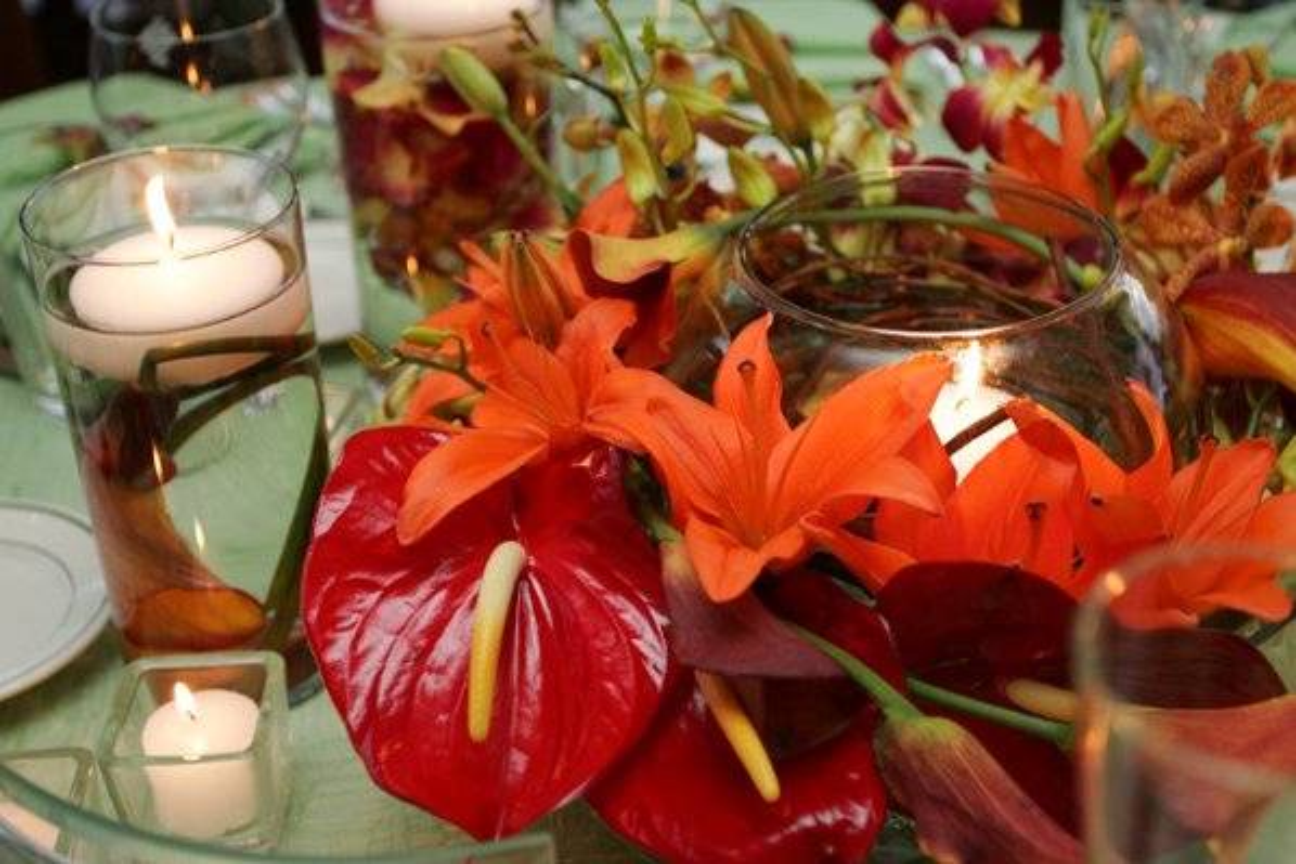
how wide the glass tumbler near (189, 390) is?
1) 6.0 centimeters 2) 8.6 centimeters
2)
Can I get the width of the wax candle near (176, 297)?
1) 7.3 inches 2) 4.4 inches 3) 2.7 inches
3)
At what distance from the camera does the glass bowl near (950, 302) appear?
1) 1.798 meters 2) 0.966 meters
2)
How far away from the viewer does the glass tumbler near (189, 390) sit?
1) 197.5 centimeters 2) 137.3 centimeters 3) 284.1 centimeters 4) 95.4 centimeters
4)
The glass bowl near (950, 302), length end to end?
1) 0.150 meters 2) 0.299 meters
1)
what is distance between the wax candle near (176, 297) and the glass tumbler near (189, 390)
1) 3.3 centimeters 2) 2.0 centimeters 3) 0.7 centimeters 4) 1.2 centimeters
1)
